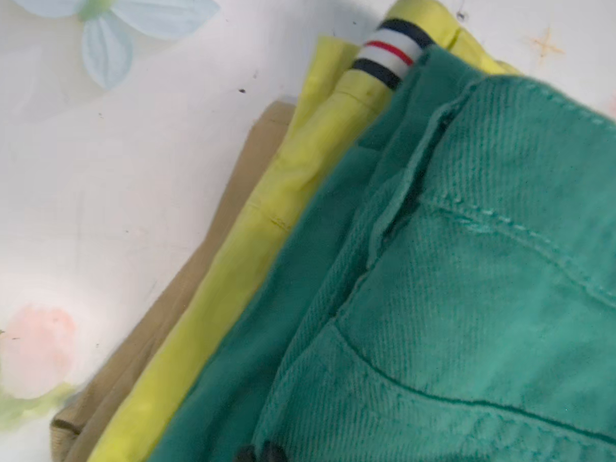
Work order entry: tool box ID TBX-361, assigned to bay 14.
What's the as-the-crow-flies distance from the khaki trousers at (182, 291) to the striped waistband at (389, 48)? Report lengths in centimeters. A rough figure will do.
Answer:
approximately 14 cm
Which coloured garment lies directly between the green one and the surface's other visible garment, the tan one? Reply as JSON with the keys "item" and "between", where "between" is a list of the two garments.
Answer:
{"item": "yellow garment", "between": ["green garment", "tan garment"]}
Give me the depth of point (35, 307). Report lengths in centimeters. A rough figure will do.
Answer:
approximately 16 cm
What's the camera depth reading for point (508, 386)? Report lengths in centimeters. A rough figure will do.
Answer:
approximately 10 cm
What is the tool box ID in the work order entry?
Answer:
The tool box ID is TBX-361.
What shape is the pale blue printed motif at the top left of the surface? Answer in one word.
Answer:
Flower
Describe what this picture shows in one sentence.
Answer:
A close-up shows folded green, yellow and tan garments stacked on a white surface printed with pastel flowers.
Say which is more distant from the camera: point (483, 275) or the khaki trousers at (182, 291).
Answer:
the khaki trousers at (182, 291)
